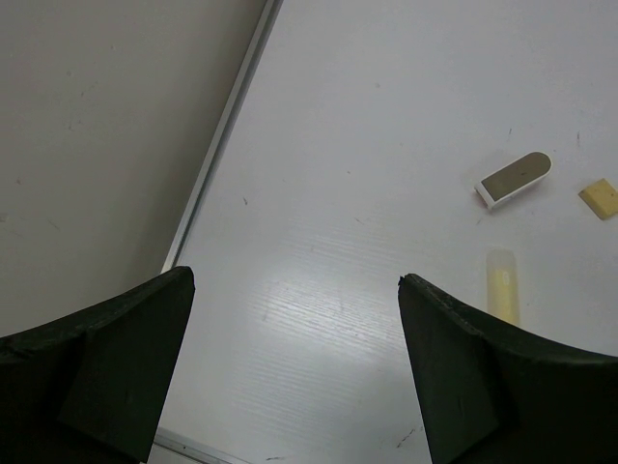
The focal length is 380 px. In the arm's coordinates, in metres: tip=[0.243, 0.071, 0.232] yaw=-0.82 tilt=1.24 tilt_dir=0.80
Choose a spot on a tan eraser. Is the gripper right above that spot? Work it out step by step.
Tan eraser: at (599, 197)
Going straight down, the gripper lands at: (340, 335)
Error right in the image ≈ 0.241 m
Error up in the image ≈ 0.118 m
Image right, in the arm's axes = (cos(yaw), sin(yaw)) = (cos(-0.82), sin(-0.82)) = (0.682, -0.731)
Image up, in the arm's axes = (-sin(yaw), cos(yaw)) = (0.731, 0.682)
Move = error right × image right + error up × image up = 0.241 × (0.682, -0.731) + 0.118 × (0.731, 0.682) = (0.251, -0.096) m
New position = tip + move = (0.243, 0.071) + (0.251, -0.096) = (0.494, -0.025) m
Distance to move = √(0.251² + (-0.096)²) = 0.269 m
Lined up (within 0.02 m)? 0.269 ≥ 0.02, so no
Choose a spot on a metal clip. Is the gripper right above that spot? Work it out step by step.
Metal clip: at (515, 181)
Going straight down, the gripper lands at: (340, 335)
Error right in the image ≈ 0.163 m
Error up in the image ≈ 0.129 m
Image right, in the arm's axes = (cos(yaw), sin(yaw)) = (cos(-0.82), sin(-0.82)) = (0.682, -0.731)
Image up, in the arm's axes = (-sin(yaw), cos(yaw)) = (0.731, 0.682)
Move = error right × image right + error up × image up = 0.163 × (0.682, -0.731) + 0.129 × (0.731, 0.682) = (0.205, -0.031) m
New position = tip + move = (0.243, 0.071) + (0.205, -0.031) = (0.448, 0.040) m
Distance to move = √(0.205² + (-0.031)²) = 0.207 m
Lined up (within 0.02 m)? 0.207 ≥ 0.02, so no
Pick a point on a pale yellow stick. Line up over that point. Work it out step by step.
Pale yellow stick: at (501, 286)
Going straight down, the gripper lands at: (340, 335)
Error right in the image ≈ 0.149 m
Error up in the image ≈ 0.041 m
Image right, in the arm's axes = (cos(yaw), sin(yaw)) = (cos(-0.82), sin(-0.82)) = (0.682, -0.731)
Image up, in the arm's axes = (-sin(yaw), cos(yaw)) = (0.731, 0.682)
Move = error right × image right + error up × image up = 0.149 × (0.682, -0.731) + 0.041 × (0.731, 0.682) = (0.132, -0.081) m
New position = tip + move = (0.243, 0.071) + (0.132, -0.081) = (0.375, -0.010) m
Distance to move = √(0.132² + (-0.081)²) = 0.155 m
Lined up already (within 0.02 m)? 0.155 ≥ 0.02, so no
